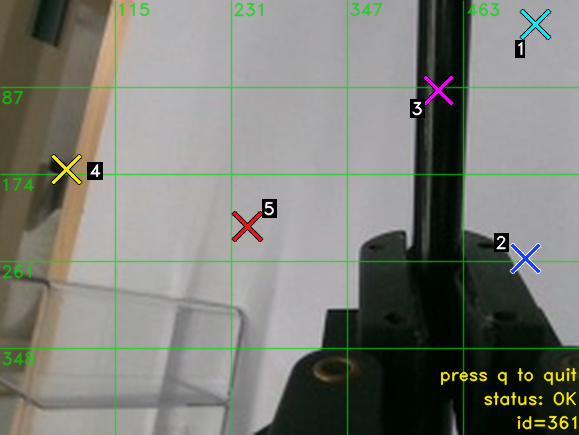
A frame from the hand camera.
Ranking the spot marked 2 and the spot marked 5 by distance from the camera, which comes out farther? I'd go with the spot marked 5.
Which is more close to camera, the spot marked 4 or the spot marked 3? The nearer one is the spot marked 3.
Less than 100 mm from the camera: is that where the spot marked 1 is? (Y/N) N
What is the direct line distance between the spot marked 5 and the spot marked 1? Somewhere around 155 mm.
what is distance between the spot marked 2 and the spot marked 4 My estimate is 2147 mm.
